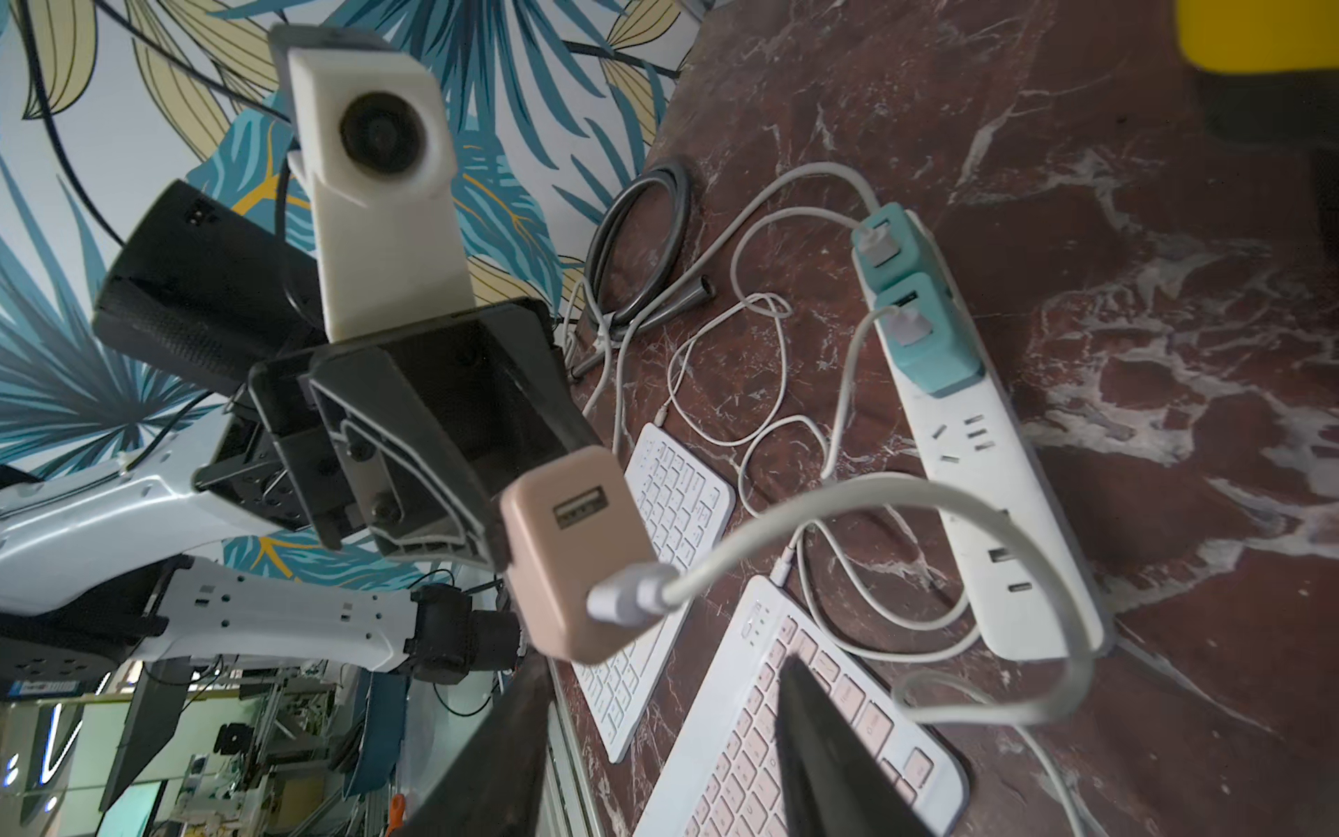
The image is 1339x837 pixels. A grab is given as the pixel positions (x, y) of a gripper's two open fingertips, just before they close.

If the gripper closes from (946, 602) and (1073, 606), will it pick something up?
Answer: No

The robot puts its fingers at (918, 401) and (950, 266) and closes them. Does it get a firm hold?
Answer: Yes

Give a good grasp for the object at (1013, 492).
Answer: [[854, 365], [967, 326]]

